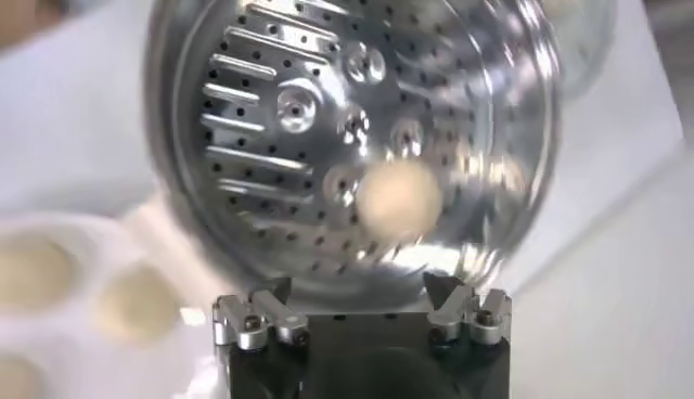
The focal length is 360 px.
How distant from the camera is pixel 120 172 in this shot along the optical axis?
387mm

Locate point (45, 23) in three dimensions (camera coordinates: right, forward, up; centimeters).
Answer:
(-30.7, 35.7, 18.4)

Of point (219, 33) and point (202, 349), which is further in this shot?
point (202, 349)

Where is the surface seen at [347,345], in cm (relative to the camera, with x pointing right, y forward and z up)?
(-0.1, 14.9, -5.8)

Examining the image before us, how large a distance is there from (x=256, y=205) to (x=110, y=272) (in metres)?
0.220

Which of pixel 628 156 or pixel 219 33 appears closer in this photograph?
pixel 219 33

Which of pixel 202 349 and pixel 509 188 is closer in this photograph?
pixel 509 188

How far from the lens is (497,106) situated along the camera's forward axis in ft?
1.087

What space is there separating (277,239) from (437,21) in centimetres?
24.0

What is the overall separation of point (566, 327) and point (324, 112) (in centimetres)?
55.6

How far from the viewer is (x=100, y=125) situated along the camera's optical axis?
37.8cm

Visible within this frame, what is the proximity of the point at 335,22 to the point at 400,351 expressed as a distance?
0.857 feet

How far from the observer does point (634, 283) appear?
2.057ft

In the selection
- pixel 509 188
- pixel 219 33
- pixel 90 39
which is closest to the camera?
pixel 219 33

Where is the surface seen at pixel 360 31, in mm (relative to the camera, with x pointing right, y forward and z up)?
(9, 300, 147)

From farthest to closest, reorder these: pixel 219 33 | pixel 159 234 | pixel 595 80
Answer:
pixel 595 80
pixel 219 33
pixel 159 234

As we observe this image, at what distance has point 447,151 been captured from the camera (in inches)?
13.08

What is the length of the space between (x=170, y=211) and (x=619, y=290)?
72.1 cm

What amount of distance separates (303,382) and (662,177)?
2.541 feet

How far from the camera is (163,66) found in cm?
20.2

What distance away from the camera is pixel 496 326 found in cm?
15.1

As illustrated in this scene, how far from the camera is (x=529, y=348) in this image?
56.9 centimetres

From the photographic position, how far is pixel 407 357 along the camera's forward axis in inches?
5.51
